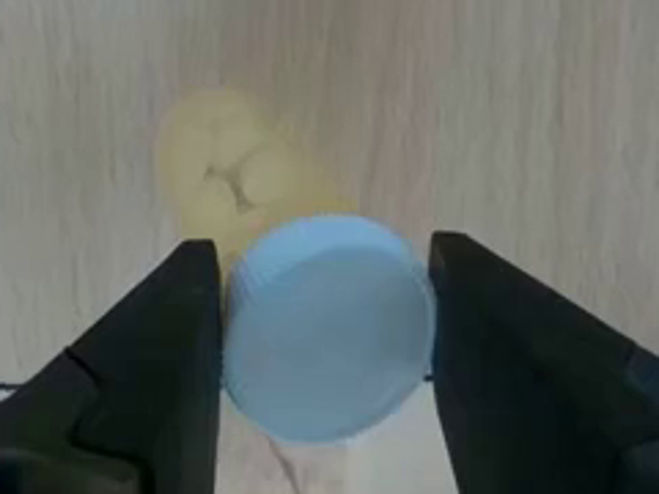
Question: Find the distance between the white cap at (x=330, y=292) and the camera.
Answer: The white cap at (x=330, y=292) is at a depth of 9.7 centimeters.

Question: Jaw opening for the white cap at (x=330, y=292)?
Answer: To grasp the white cap at (x=330, y=292), the gripper must open about 2.3 centimeters.

